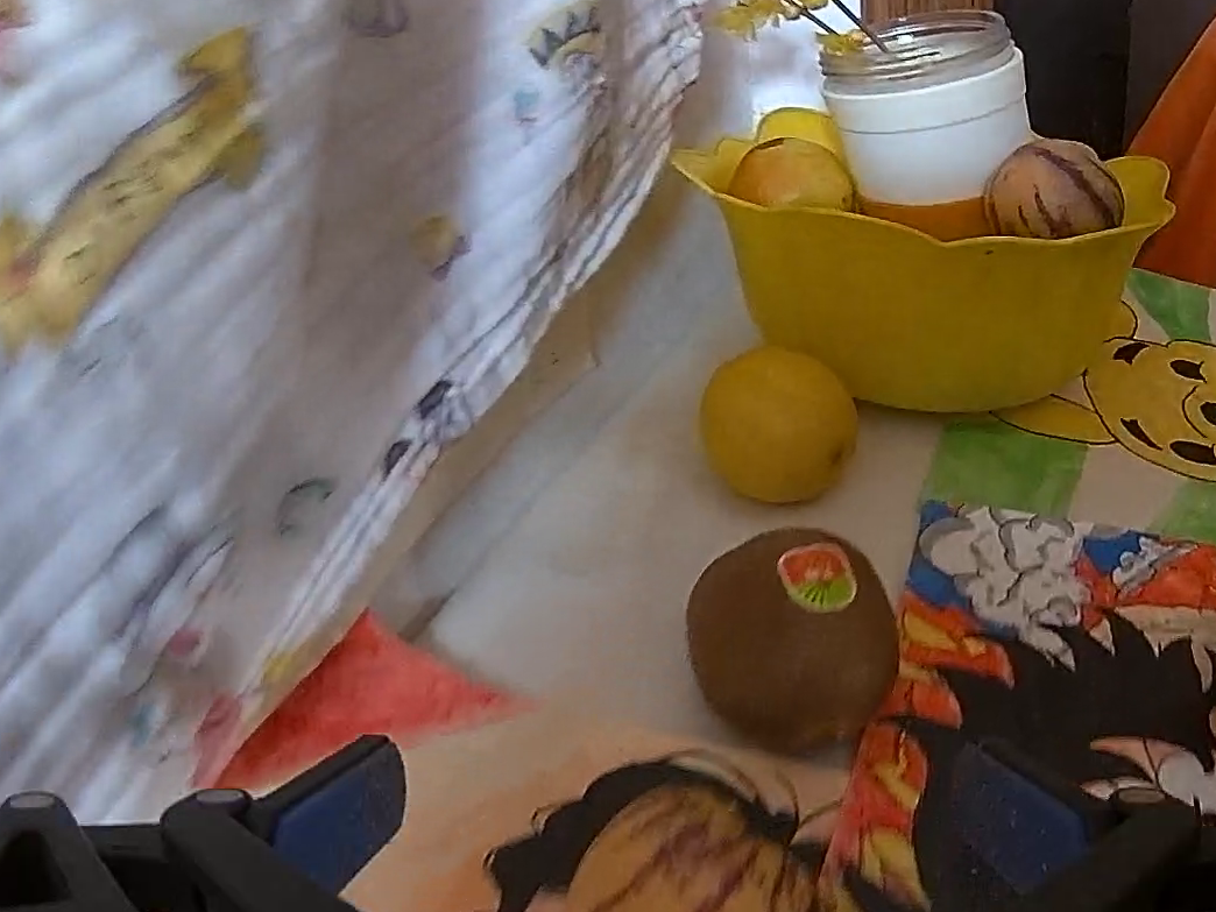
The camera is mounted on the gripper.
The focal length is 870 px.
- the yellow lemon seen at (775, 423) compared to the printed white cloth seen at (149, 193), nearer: the printed white cloth
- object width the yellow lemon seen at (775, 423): 5.7 centimetres
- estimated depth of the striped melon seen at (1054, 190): 25.8 centimetres
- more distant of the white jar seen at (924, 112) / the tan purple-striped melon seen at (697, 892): the white jar
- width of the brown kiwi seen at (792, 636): 5.4 centimetres
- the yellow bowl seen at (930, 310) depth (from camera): 29.4 centimetres
